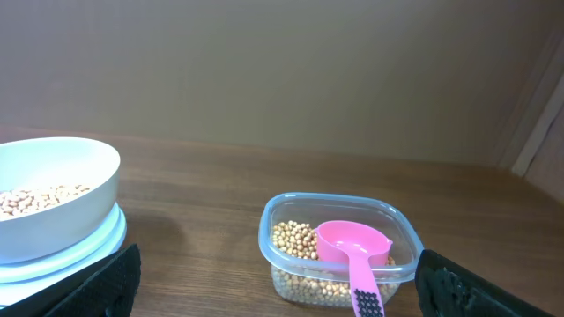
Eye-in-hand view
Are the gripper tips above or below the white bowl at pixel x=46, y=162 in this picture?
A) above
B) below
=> B
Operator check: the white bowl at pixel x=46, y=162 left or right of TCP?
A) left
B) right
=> A
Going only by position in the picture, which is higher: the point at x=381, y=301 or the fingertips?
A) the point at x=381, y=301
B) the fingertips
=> B
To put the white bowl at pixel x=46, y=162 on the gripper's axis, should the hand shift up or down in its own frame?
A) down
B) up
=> A
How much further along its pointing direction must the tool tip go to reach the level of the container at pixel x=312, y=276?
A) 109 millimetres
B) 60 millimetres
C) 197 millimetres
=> A
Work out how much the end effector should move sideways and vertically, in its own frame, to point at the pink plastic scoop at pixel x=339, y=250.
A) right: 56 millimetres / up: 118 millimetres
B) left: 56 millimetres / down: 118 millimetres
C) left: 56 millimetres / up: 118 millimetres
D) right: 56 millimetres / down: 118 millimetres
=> D
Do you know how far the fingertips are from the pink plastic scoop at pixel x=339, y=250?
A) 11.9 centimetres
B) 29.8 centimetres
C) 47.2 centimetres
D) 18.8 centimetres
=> D
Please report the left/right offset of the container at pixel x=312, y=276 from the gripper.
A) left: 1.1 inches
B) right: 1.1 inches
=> B
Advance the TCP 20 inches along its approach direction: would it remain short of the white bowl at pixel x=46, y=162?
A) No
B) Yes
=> A
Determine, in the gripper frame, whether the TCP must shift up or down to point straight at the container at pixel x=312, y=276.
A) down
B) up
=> A
